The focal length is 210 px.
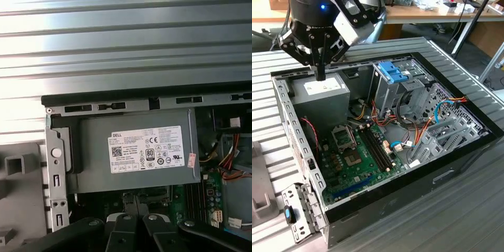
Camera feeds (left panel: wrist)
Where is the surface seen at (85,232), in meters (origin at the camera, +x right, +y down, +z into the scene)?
(-0.020, 0.052, 0.100)

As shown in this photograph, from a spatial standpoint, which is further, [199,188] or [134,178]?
[199,188]

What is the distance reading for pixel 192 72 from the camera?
1.268ft

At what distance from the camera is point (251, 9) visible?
399mm

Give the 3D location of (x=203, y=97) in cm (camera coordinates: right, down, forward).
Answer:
(7.9, -2.8, 21.3)

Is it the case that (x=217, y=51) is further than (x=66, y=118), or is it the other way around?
(x=217, y=51)

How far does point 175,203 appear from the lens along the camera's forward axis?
1.169ft

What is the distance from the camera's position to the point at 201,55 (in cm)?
38.9

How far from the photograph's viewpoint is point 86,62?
1.232ft

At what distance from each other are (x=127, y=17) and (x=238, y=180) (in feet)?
1.17

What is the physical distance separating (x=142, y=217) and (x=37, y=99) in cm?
31.4

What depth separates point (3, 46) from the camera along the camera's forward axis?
36.8 cm

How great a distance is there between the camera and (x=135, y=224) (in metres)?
0.11

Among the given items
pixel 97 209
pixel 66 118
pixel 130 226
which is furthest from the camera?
pixel 97 209

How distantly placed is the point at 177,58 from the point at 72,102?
0.26 meters

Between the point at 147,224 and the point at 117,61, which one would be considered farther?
the point at 117,61

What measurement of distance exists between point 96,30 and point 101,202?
306 millimetres

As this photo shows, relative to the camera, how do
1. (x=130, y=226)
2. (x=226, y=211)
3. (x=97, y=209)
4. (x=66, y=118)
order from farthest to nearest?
(x=226, y=211) > (x=97, y=209) > (x=66, y=118) > (x=130, y=226)

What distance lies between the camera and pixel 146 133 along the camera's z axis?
0.22m

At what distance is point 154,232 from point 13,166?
11.90 inches

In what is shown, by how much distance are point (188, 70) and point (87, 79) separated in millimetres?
187

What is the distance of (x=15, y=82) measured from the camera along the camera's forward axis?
36.7 cm

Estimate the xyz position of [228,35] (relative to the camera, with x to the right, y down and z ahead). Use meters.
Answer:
(0.192, -0.170, 0.394)
